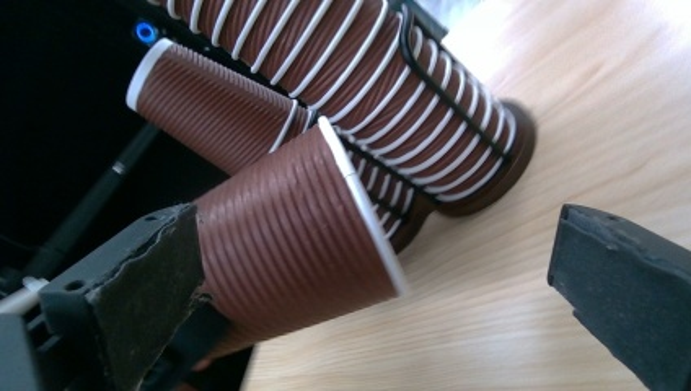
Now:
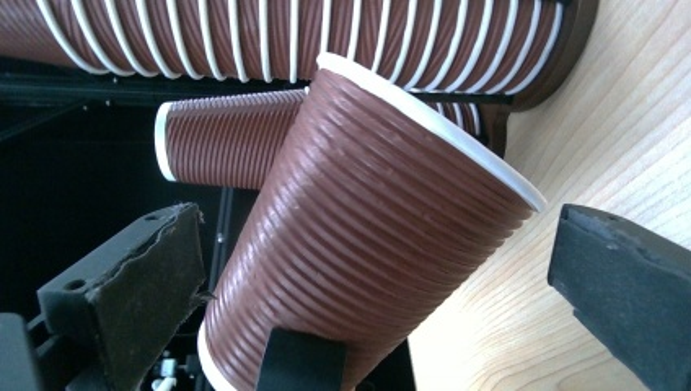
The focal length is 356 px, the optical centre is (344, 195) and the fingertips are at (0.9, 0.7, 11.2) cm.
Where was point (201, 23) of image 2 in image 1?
[250, 14]
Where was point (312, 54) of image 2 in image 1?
[320, 89]
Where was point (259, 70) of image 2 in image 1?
[272, 74]
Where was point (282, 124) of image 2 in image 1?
[260, 121]
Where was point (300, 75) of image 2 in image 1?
[301, 96]
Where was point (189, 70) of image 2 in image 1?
[214, 37]
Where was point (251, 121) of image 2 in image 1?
[236, 104]
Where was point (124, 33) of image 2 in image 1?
out of view
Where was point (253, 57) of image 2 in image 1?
[274, 62]
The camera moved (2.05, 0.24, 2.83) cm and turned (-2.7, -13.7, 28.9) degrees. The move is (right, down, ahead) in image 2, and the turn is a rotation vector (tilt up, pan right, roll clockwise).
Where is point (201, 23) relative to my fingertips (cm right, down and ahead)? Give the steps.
In image 1: (250, 14)
Lens distortion: small
With the camera's turn undone = (250, 14) rotated by (2.7, 13.7, -28.9) degrees = (257, 50)
Shift in x = 257 − 201 = 56 px
Pixels from centre = 257 − 344 = -87 px
Depth = (focal length × move right − pixels from centre × move ahead) / shift = (356 × 2.05 − (-87) × 2.83) / 56 = (729.8 − (-246.21)) / 56 = 976.01 / 56 = 17.4 cm
Right of the camera = (x − centre x) × depth / focal length = (201 − 344) × 17.4 / 356 = -7.0 cm
Down from the camera = (y − centre y) × depth / focal length = (23 − 195) × 17.4 / 356 = -8.4 cm
Offset = (right, down, depth) − fingertips = (-7.0, -8.4, 17.4) − (0.9, 0.7, 11.2) = (-7.9, -9.1, 6.2) cm
Would the fingertips close on that exact spot? no
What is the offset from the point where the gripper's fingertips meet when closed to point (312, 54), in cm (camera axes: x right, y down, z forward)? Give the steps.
In image 1: (320, 89)
Lens distortion: small
With the camera's turn undone = (320, 89) rotated by (2.7, 13.7, -28.9) degrees = (349, 76)
Shift in x = 349 − 312 = 37 px
Pixels from centre = 349 − 344 = 5 px
Depth = (focal length × move right − pixels from centre × move ahead) / shift = (356 × 2.05 − 5 × 2.83) / 37 = (729.8 − 14.15) / 37 = 715.65 / 37 = 19.3 cm
Right of the camera = (x − centre x) × depth / focal length = (312 − 344) × 19.3 / 356 = -1.7 cm
Down from the camera = (y − centre y) × depth / focal length = (54 − 195) × 19.3 / 356 = -7.6 cm
Offset = (right, down, depth) − fingertips = (-1.7, -7.6, 19.3) − (0.9, 0.7, 11.2) = (-2.6, -8.3, 8.1) cm
Would the fingertips close on that exact spot? no
